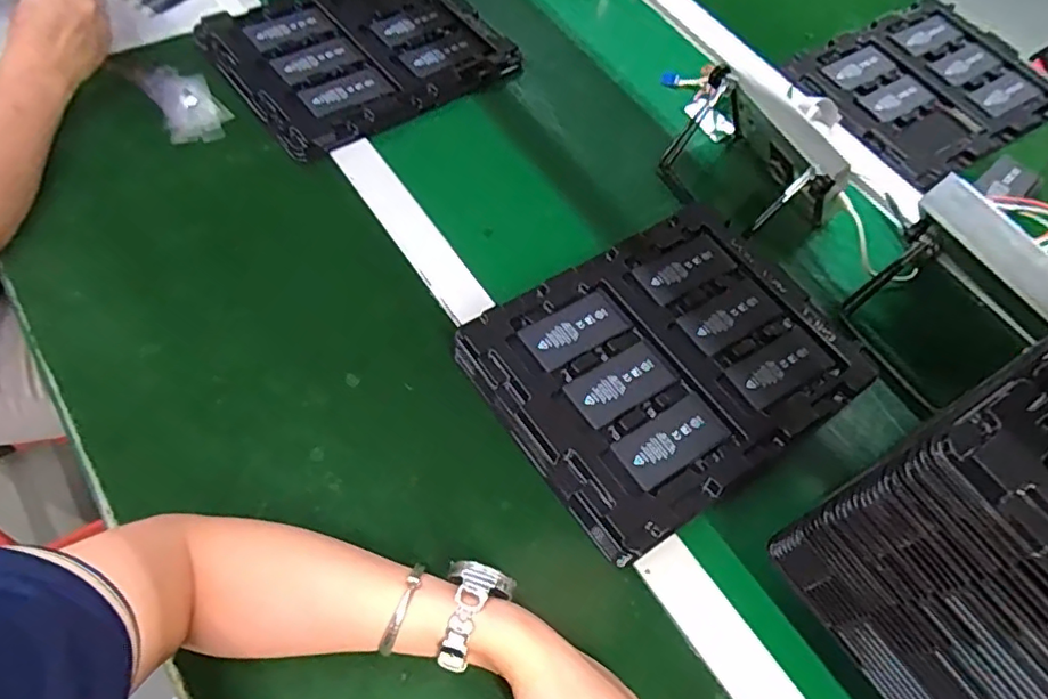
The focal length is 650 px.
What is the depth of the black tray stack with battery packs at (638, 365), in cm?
52.4
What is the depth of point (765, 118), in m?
0.565
